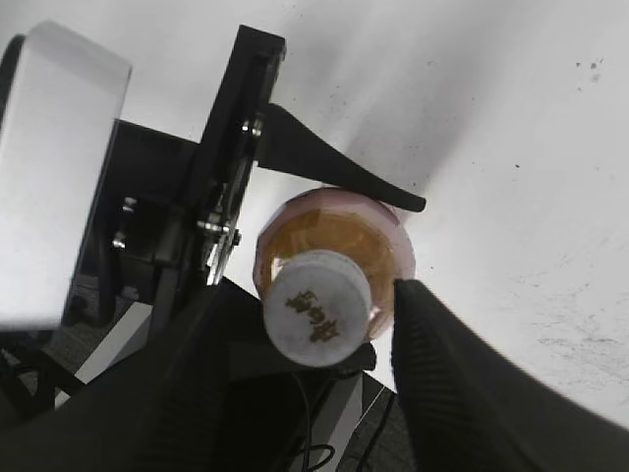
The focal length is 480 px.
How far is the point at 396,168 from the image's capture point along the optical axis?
0.34 meters

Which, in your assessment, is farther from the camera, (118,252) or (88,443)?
(118,252)

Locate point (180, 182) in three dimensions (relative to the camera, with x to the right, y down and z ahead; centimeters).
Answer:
(-4.8, -1.2, 16.8)

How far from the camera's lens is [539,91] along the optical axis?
1.035 ft

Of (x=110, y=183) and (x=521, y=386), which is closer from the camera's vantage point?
(x=521, y=386)

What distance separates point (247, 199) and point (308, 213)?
188 millimetres

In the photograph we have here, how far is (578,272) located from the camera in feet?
1.07

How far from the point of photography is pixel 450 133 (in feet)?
1.07

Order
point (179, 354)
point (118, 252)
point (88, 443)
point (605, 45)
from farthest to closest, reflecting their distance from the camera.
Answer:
1. point (605, 45)
2. point (118, 252)
3. point (179, 354)
4. point (88, 443)

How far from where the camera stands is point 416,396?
3.94 inches

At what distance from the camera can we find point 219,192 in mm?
178

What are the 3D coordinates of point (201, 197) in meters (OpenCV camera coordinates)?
(-0.040, -0.007, 0.168)

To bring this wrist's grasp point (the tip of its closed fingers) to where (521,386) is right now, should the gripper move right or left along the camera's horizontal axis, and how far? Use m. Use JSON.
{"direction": "right", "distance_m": 0.033}

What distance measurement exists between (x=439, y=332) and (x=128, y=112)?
0.33 m

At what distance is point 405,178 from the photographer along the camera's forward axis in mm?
336

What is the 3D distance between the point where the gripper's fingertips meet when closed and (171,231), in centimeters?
6.4

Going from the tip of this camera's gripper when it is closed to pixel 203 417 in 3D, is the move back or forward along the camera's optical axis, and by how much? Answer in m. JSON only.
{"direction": "back", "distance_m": 0.024}

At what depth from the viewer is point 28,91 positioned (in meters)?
0.10

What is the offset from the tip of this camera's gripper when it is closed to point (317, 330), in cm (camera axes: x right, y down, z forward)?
(0.1, 0.5, 1.0)

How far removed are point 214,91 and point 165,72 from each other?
0.127ft

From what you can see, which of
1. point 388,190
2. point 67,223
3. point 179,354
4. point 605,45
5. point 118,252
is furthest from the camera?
point 605,45

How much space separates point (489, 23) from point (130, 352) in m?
0.69

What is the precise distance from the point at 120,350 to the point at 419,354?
29.24 inches

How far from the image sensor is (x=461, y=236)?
0.34 meters

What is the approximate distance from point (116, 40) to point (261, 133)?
235 mm

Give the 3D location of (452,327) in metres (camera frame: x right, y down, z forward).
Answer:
(0.026, 0.021, 0.094)

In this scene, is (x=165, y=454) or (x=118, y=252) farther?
(x=118, y=252)
